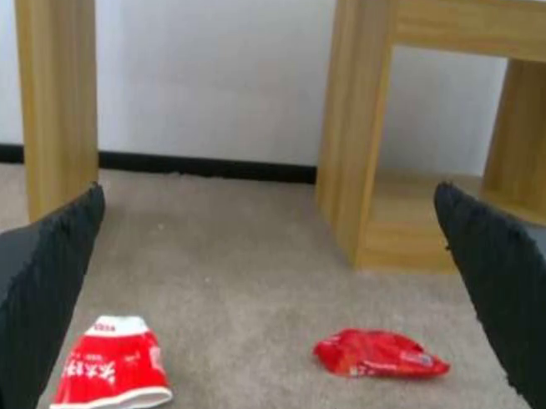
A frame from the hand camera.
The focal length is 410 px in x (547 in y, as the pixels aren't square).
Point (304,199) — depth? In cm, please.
128.7 centimeters

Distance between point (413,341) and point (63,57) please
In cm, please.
75.3 centimeters

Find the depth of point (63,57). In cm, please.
74.0 centimeters

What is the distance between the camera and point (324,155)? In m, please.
1.216 meters

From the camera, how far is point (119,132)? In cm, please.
127.2 centimeters

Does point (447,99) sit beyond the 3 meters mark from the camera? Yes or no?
No

